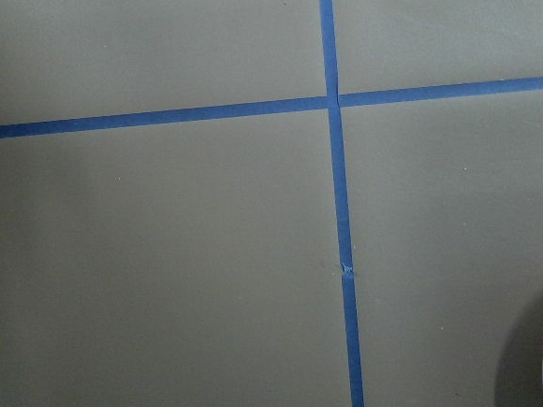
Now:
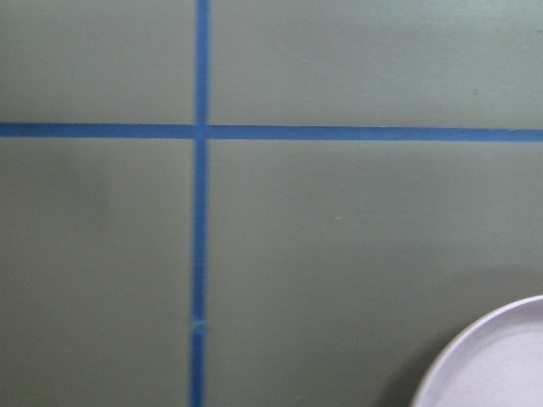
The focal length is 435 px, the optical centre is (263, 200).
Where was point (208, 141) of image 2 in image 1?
[341, 109]
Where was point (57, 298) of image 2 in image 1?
[227, 257]
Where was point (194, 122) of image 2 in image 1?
[327, 93]
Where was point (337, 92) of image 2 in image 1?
[456, 50]
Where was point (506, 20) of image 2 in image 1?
out of view
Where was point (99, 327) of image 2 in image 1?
[264, 279]
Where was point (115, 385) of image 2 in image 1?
[281, 326]
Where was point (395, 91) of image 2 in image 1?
[512, 43]
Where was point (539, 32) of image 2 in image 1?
out of view
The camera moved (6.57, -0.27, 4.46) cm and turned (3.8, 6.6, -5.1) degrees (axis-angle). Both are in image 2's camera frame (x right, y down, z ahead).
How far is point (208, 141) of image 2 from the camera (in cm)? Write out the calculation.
Match in image 1: (341, 109)
Lens distortion: small
Without the rotation = (341, 109) rotated by (-3.8, -6.6, 5.1) degrees = (296, 145)
Disparity in x = 296 - 208 = 88 px
Pixels from centre = 296 - 263 = 33 px
Depth = (focal length · move right - pixels from centre · move ahead) / disparity = (435 · 6.57 - 33 · 4.46) / 88 = (2857.95 - 147.18) / 88 = 2710.77 / 88 = 30.8 cm
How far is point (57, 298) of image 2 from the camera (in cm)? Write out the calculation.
Match in image 1: (227, 257)
Lens distortion: small
Without the rotation = (227, 257) rotated by (-3.8, -6.6, 5.1) degrees = (169, 282)
Disparity in x = 169 - 57 = 112 px
Pixels from centre = 169 - 263 = -94 px
Depth = (focal length · move right - pixels from centre · move ahead) / disparity = (435 · 6.57 - (-94) · 4.46) / 112 = (2857.95 - (-419.24)) / 112 = 3277.19 / 112 = 29.3 cm
